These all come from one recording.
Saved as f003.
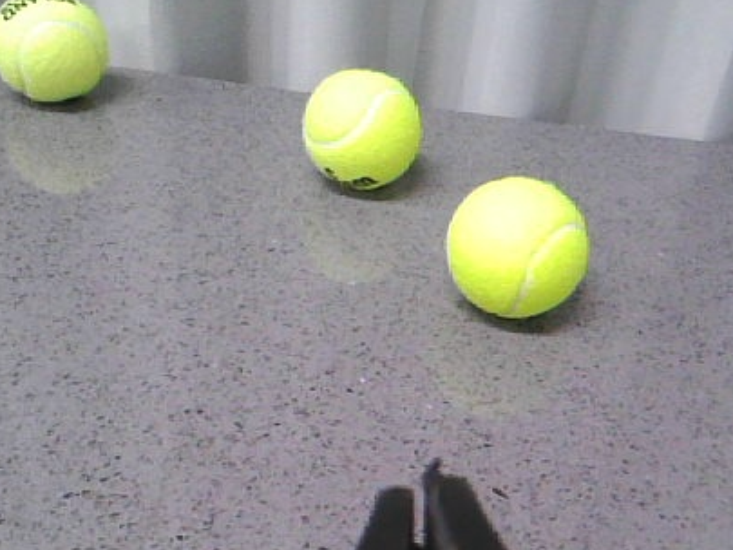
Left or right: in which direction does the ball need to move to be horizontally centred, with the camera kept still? Left.
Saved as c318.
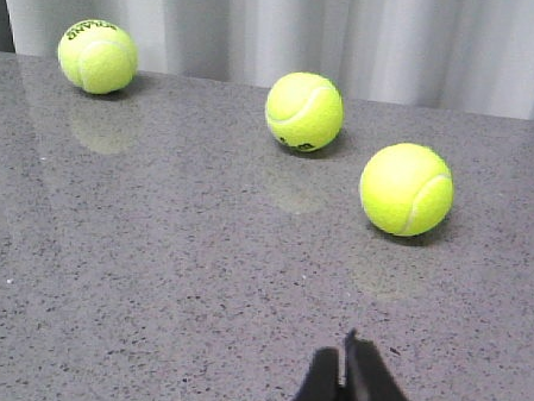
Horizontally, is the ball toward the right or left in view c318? Right.
